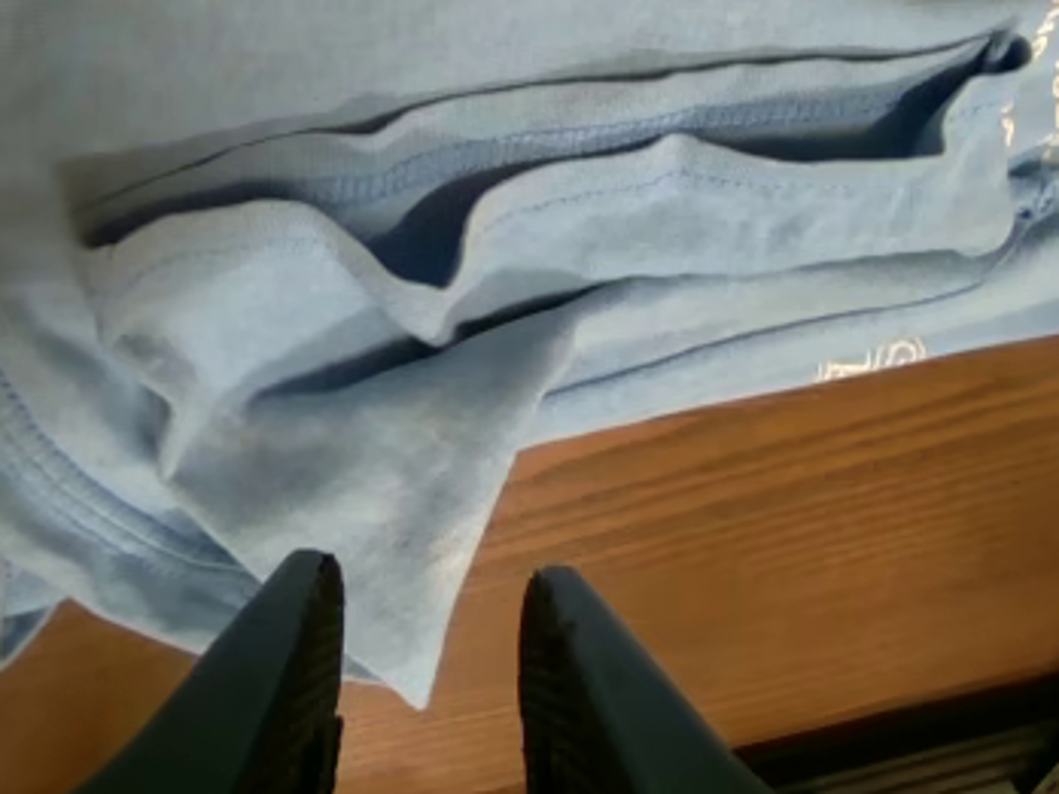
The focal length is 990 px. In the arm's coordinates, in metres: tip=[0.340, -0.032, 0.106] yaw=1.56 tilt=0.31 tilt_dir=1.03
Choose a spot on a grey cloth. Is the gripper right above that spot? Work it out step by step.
Grey cloth: pixel (318, 159)
Where the gripper would land: (289, 142)
Offset right in the image ≈ 0.004 m
Offset up in the image ≈ -0.004 m
Image right, in the arm's axes = (cos(yaw), sin(yaw)) = (cos(1.56), sin(1.56)) = (0.011, 1.000)
Image up, in the arm's axes = (-sin(yaw), cos(yaw)) = (-1.000, 0.011)
Move = offset right * image right + offset up * image up = 0.004 * (0.011, 1.000) + (-0.004) * (-1.000, 0.011) = (0.004, 0.004) m
New position = tip + move = (0.340, -0.032) + (0.004, 0.004) = (0.344, -0.028) m
Length of the move = sqrt(0.004^2 + 0.004^2) = 0.006 m
Lined up (within 0.02 m)? 0.006 < 0.02, so yes
